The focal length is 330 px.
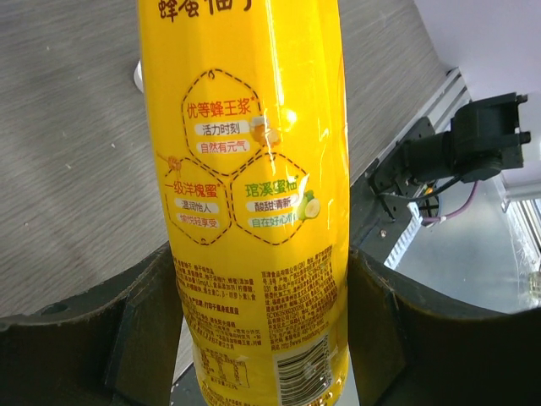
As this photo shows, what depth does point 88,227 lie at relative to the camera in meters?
0.231

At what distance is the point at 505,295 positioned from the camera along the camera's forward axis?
2.101ft

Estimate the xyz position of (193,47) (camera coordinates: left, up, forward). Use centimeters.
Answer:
(1.7, 3.5, 7.3)

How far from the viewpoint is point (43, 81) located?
8.93 inches

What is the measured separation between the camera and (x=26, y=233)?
210 millimetres

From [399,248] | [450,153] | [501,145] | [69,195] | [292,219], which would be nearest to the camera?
[292,219]

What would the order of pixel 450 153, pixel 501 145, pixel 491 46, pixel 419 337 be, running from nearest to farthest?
pixel 419 337
pixel 501 145
pixel 450 153
pixel 491 46

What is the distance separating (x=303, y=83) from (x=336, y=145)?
0.066 ft

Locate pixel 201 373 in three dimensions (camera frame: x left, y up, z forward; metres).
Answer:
(0.024, -0.057, 0.112)

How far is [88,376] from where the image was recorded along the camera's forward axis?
64 mm

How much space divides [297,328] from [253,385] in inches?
0.95

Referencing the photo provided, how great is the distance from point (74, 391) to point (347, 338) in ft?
0.290

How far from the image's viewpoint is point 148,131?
26.6 cm

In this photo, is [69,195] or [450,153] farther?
[450,153]

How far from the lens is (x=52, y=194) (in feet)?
0.726

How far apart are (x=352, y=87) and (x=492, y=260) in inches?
17.80

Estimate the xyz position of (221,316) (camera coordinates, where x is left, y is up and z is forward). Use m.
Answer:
(0.015, -0.032, 0.096)

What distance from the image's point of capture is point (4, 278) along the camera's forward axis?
0.201 meters

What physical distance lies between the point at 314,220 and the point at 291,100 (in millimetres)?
32

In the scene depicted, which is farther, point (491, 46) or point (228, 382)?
point (491, 46)

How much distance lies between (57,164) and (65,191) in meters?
0.019

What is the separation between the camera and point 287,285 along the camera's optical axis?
9.1 cm

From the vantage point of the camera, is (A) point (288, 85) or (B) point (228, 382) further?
(B) point (228, 382)
